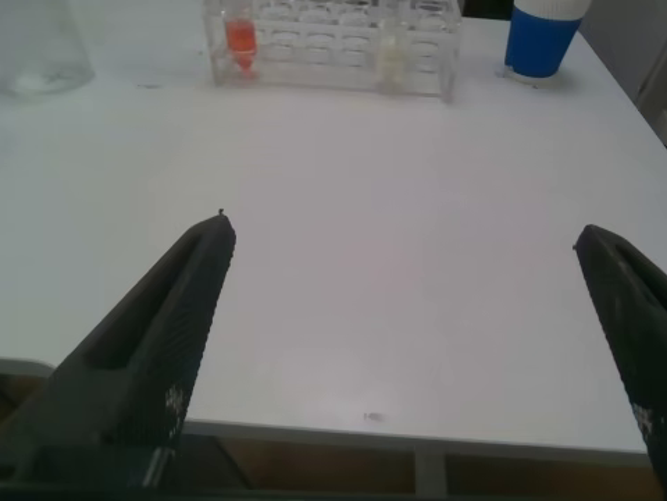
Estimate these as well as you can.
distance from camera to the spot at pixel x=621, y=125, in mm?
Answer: Around 416 mm.
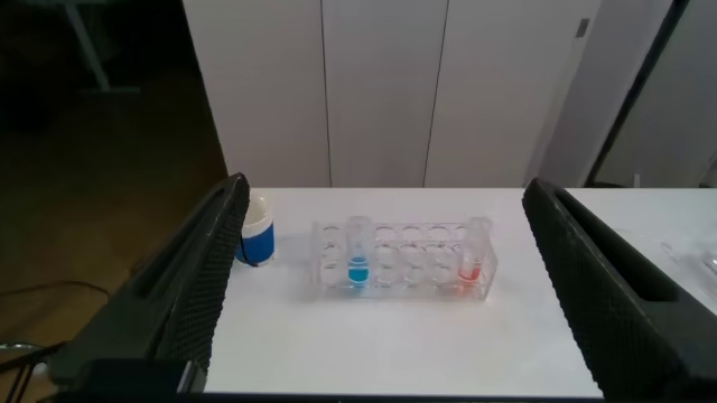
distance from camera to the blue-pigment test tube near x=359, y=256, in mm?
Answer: Around 466 mm.
